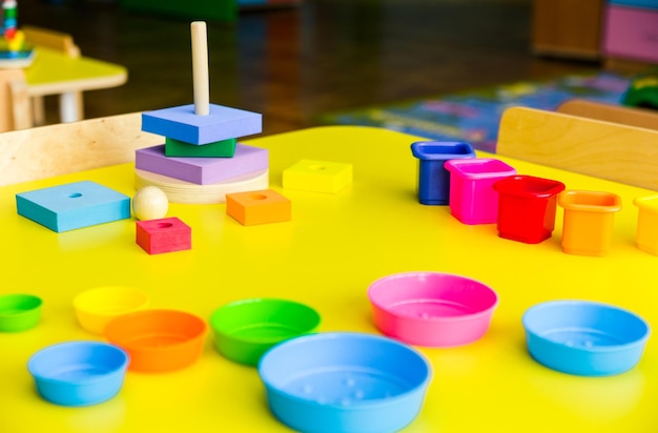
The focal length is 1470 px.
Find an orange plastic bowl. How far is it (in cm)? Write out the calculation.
Location: (159, 338)
Opposite edges: (105, 335), (204, 341)
Size in the image = sqrt((204 - 105)^2 + (341 - 335)^2) = 99 px
Physical size ≈ 5.9 cm
Distance from the camera = focal length * physical size / size in the image = 1470 * 5.9 / 99 = 87.6 cm
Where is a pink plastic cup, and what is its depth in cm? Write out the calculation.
Location: (432, 308)
Opposite edges: (371, 304), (492, 312)
Size in the image = sqrt((492 - 371)^2 + (312 - 304)^2) = 121 px
Physical size ≈ 7.6 cm
Distance from the camera = focal length * physical size / size in the image = 1470 * 7.6 / 121 = 92.3 cm
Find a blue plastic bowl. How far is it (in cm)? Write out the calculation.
Location: (584, 337)
Opposite edges: (526, 330), (644, 344)
Size in the image = sqrt((644 - 526)^2 + (344 - 330)^2) = 119 px
Physical size ≈ 7.1 cm
Distance from the camera = focal length * physical size / size in the image = 1470 * 7.1 / 119 = 87.7 cm
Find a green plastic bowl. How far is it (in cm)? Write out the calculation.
Location: (259, 327)
Opposite edges: (214, 336), (317, 313)
Size in the image = sqrt((317 - 214)^2 + (336 - 313)^2) = 106 px
Physical size ≈ 6.4 cm
Distance from the camera = focal length * physical size / size in the image = 1470 * 6.4 / 106 = 88.8 cm
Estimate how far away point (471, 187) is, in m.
1.093
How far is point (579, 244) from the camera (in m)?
1.027
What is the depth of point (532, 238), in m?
1.049
